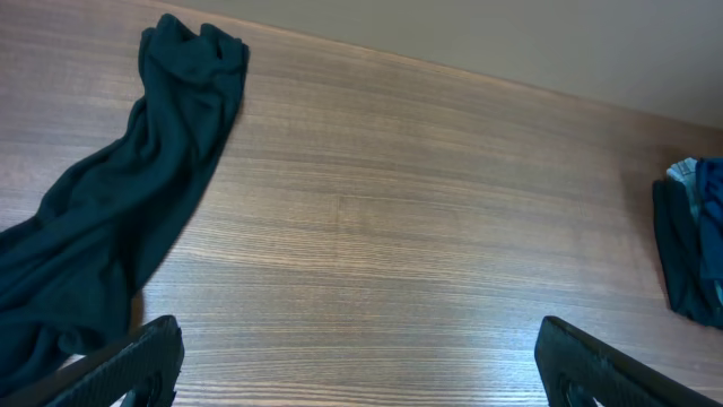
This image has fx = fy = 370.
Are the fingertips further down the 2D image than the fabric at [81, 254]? yes
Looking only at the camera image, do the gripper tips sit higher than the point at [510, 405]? yes
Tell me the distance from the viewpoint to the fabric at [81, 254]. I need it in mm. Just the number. 331
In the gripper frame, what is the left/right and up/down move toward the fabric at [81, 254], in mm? left by 256 / down by 115
